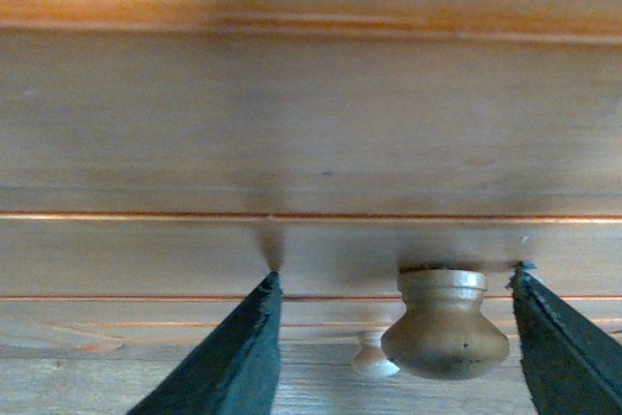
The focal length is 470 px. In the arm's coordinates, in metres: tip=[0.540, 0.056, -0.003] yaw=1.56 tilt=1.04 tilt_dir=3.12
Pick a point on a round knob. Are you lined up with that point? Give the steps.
Round knob: pixel (445, 326)
Going straight down, the gripper lands at: (387, 282)
Error right in the picture ~ 0.010 m
Error up in the picture ~ -0.010 m
Picture right, in the arm's axes = (cos(yaw), sin(yaw)) = (cos(1.56), sin(1.56)) = (0.011, 1.000)
Picture up, in the arm's axes = (-sin(yaw), cos(yaw)) = (-1.000, 0.011)
Move = error right * picture right + error up * picture up = 0.010 * (0.011, 1.000) + (-0.010) * (-1.000, 0.011) = (0.010, 0.010) m
Target = tip + move = (0.540, 0.056) + (0.010, 0.010) = (0.550, 0.066) m
Length of the move = sqrt(0.010**2 + 0.010**2) = 0.014 m
Lined up (within 0.02 m)? 0.014 < 0.02, so yes
